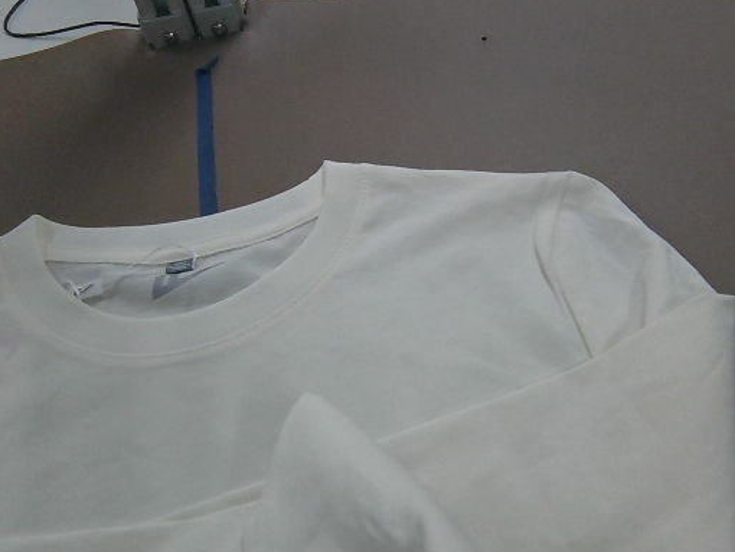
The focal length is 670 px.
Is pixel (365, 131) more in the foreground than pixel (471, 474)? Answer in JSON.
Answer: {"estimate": false}
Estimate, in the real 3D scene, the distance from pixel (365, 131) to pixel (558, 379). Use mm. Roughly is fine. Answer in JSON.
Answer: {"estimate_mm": 188}
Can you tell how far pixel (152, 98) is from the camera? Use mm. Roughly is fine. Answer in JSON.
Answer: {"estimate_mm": 436}
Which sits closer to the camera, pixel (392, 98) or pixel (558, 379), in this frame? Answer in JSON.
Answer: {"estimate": "pixel (558, 379)"}
